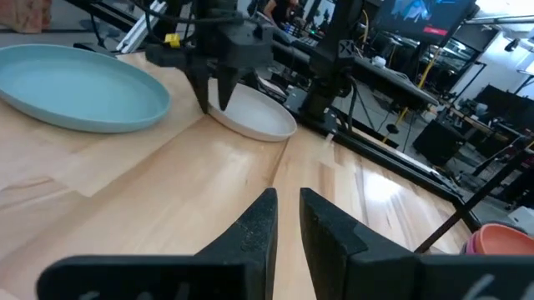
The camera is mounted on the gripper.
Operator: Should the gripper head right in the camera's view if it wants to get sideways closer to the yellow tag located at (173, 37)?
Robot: no
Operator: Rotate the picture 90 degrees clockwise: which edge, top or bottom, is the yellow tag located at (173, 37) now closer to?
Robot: top
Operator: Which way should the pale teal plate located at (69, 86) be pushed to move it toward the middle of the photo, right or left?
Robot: right
